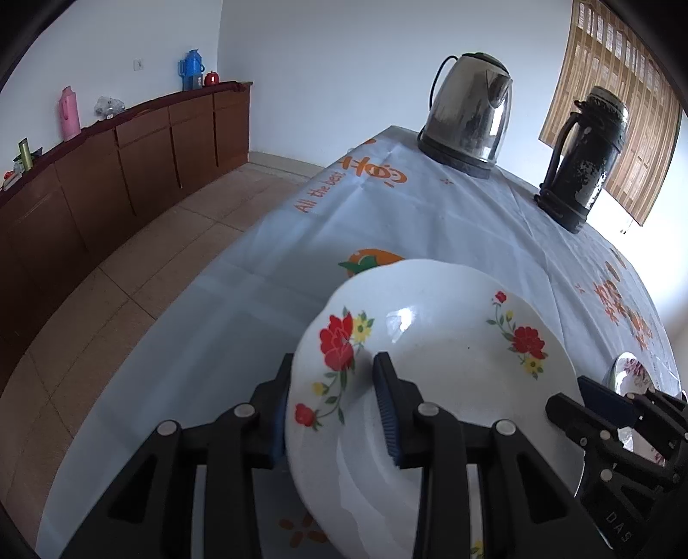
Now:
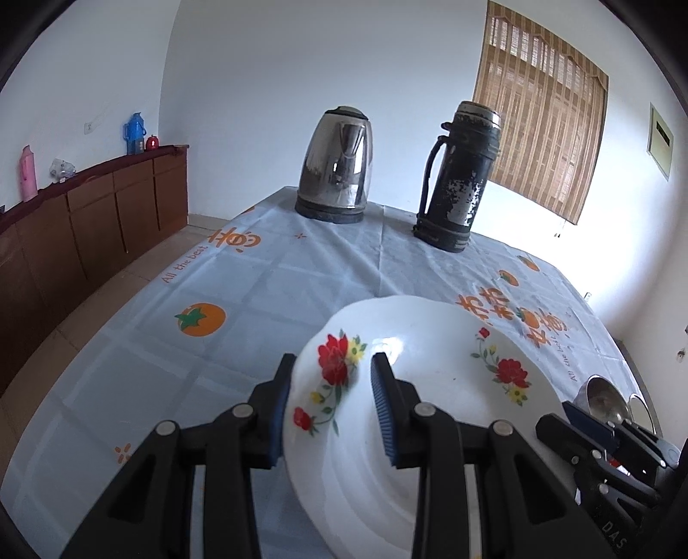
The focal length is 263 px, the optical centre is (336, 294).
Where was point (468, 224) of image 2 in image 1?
[589, 208]
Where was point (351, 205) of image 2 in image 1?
[485, 159]
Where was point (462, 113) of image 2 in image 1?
[599, 98]
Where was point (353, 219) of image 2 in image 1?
[484, 175]
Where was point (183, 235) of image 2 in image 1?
[242, 172]
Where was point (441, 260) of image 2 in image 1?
[568, 239]
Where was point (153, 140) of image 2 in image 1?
[212, 76]
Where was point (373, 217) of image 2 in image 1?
[497, 177]
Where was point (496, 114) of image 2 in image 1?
[625, 109]
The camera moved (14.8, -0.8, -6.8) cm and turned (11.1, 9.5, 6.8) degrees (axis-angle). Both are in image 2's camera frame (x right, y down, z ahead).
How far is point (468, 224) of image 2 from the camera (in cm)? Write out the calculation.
Match in image 1: (589, 208)
Lens distortion: too large to triangulate
Depth ≈ 49.7 cm
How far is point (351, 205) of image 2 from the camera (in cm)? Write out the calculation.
Match in image 1: (485, 159)
Lens distortion: too large to triangulate
Depth ≈ 53.1 cm
